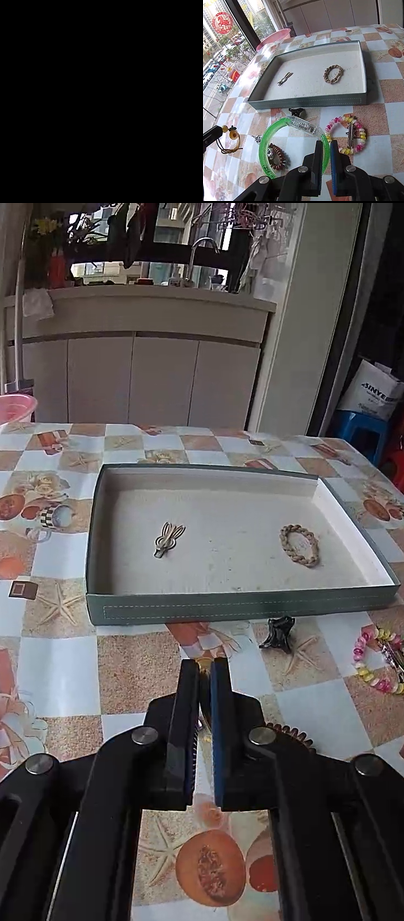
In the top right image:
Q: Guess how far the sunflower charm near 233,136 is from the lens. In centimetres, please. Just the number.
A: 19.7
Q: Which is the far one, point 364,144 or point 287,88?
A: point 287,88
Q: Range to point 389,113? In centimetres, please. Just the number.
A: 19.0
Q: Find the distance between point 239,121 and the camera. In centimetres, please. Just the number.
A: 34.2
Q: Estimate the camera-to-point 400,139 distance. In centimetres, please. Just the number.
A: 15.4
